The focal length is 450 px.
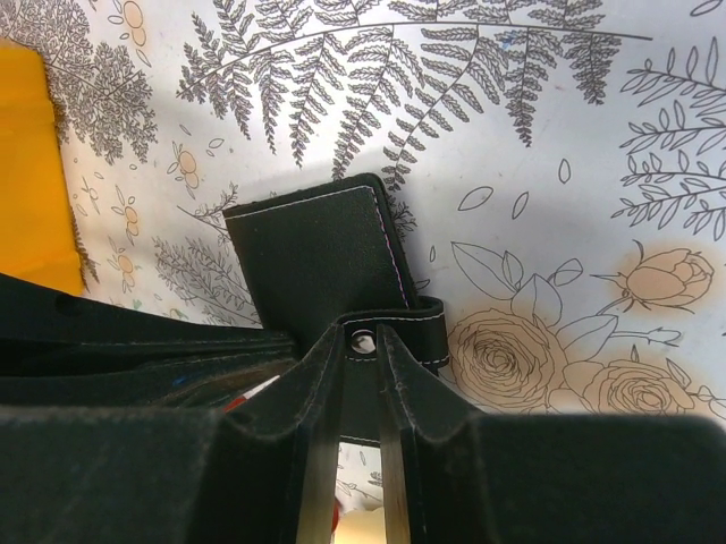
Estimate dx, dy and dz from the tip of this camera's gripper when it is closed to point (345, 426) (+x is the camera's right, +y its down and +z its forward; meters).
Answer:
(-0.006, 0.043, 0.035)

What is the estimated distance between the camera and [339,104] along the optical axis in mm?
146

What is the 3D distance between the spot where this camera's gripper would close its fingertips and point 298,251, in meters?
0.039

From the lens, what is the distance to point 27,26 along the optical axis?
0.705 ft

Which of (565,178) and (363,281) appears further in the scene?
(363,281)

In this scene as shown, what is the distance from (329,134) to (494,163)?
0.057m

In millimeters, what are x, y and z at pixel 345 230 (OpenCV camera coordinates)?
(-6, -16, 151)

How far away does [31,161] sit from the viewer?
0.758ft

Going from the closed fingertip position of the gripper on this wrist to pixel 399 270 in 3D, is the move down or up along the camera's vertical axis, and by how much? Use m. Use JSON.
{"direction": "up", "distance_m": 0.022}

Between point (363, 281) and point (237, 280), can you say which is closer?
point (363, 281)

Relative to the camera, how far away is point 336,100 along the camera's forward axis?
0.146m

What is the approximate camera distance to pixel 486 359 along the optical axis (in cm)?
15.6

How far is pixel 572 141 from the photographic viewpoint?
0.381ft

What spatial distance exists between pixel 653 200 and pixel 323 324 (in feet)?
0.371

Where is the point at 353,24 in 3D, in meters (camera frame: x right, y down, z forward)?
(-0.003, -0.076, 0.134)

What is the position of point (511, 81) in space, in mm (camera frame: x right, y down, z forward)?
(39, -52, 118)

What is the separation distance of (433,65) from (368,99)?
2.4 centimetres

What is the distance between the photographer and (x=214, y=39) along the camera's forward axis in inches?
6.36

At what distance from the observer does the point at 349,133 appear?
0.487 feet

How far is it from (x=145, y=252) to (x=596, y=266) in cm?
21.6

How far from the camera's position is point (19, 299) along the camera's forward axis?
124mm

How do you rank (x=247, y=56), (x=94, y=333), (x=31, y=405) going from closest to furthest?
(x=31, y=405) < (x=94, y=333) < (x=247, y=56)

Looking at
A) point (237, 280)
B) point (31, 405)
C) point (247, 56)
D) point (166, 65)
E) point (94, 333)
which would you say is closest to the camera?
point (31, 405)

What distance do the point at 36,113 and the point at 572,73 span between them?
24.6cm

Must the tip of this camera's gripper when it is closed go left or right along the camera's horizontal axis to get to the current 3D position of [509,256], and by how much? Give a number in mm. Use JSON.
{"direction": "right", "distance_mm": 47}

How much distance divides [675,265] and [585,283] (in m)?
0.022

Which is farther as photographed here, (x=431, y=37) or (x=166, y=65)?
(x=166, y=65)
